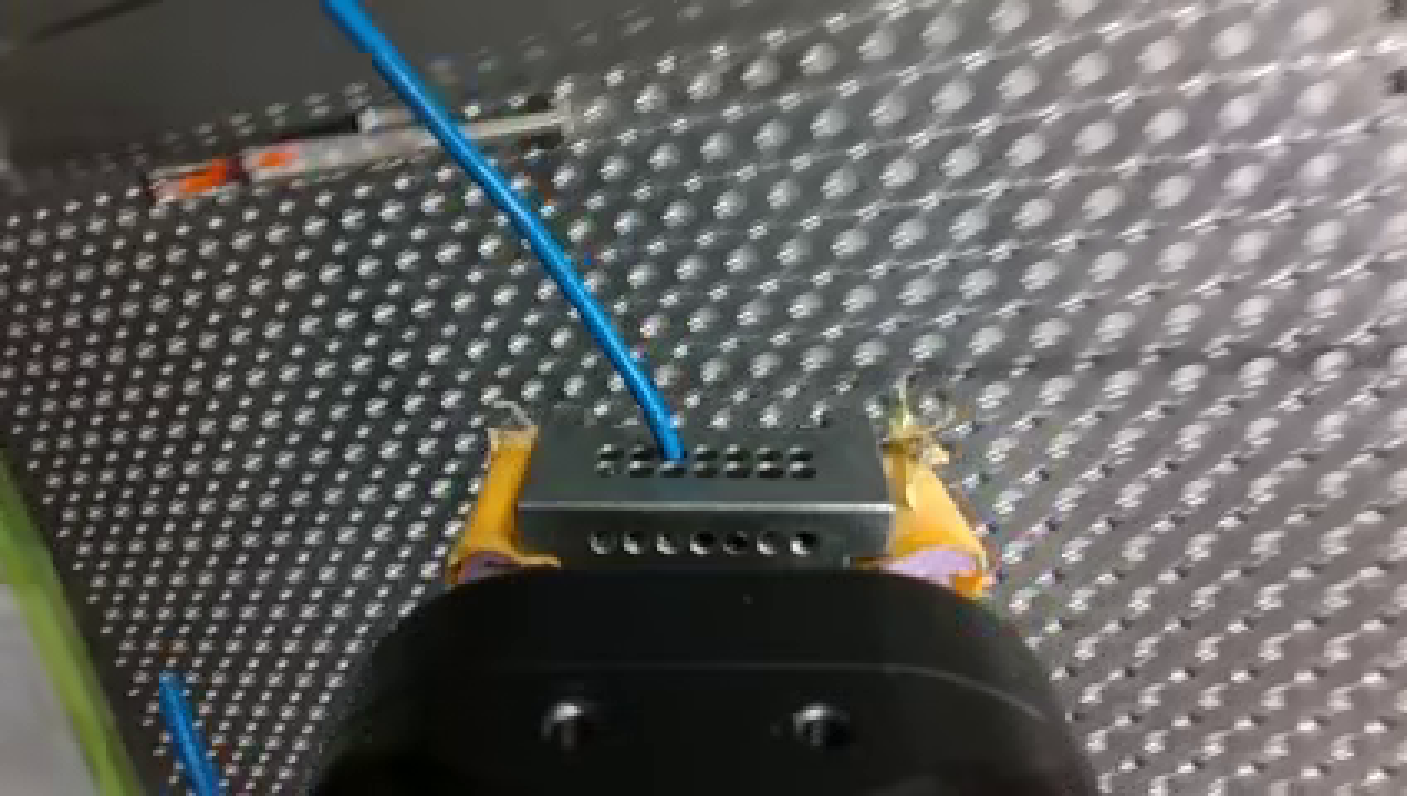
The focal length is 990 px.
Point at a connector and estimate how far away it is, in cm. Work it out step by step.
Pixel: (705, 519)
Edges: (519, 490), (887, 490)
Span in the image = 887 − 519 = 368 px
Physical span ≈ 4.3 cm
Distance = focal length × physical span / span in the image = 990 × 4.3 / 368 = 11.6 cm
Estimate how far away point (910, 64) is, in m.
0.32
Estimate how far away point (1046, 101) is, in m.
0.31
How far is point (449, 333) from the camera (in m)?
0.41
